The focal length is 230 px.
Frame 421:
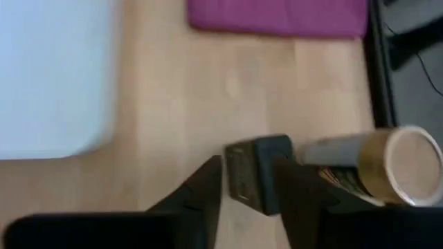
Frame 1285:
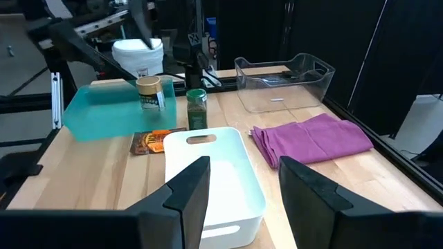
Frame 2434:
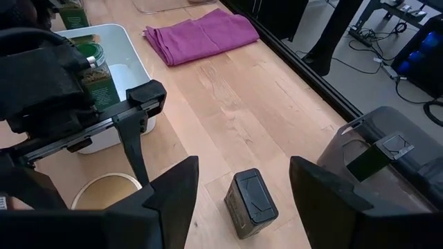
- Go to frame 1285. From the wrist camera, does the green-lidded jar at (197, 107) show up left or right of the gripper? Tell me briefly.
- Left!
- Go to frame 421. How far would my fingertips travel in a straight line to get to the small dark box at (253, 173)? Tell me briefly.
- 6.2cm away.
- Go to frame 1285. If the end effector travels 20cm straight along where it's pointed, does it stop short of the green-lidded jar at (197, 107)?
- yes
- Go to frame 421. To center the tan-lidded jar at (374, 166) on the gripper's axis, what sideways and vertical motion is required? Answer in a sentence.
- Correction is 9.9cm to the right and 2.8cm down.
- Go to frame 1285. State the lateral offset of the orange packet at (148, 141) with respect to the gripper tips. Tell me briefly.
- Should be 17.6cm to the left.
